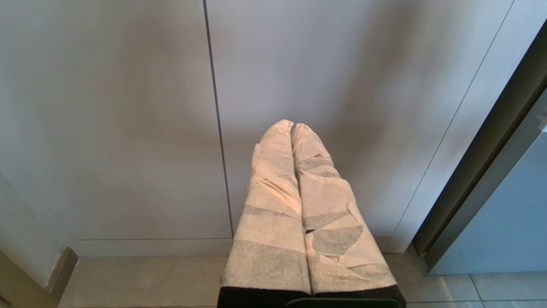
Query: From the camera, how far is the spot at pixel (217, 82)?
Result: Its depth is about 590 mm.
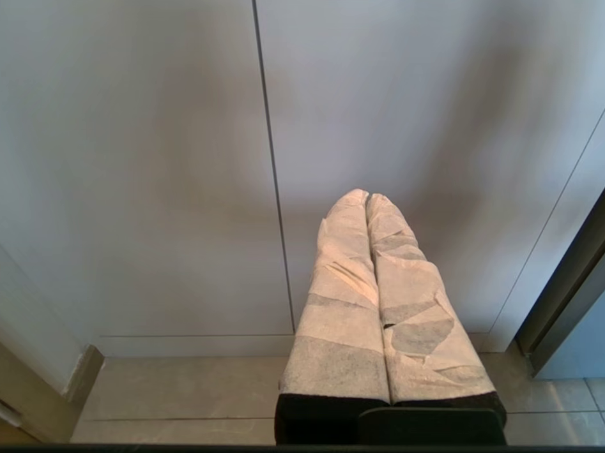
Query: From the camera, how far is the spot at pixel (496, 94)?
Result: Its depth is about 540 mm.
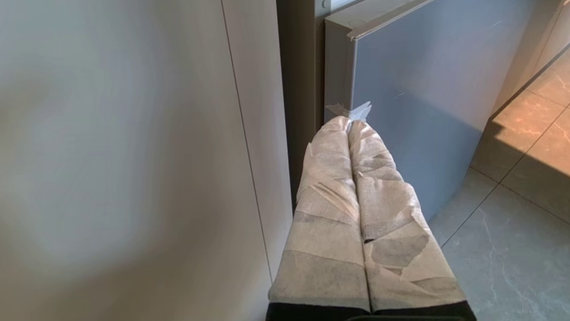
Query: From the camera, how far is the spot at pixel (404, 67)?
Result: Its depth is about 500 mm.
